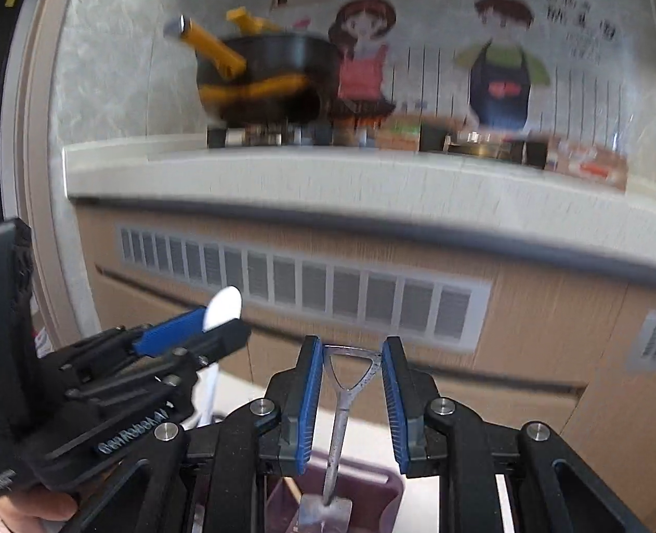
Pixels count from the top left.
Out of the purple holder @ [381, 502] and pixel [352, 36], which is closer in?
the purple holder @ [381, 502]
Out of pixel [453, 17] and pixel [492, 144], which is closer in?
pixel [492, 144]
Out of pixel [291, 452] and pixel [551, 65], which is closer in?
pixel [291, 452]
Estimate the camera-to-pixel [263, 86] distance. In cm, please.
~48.3 centimeters
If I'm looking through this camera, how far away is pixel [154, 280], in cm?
~47.8 centimeters
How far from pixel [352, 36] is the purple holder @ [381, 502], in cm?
~98.8 centimeters
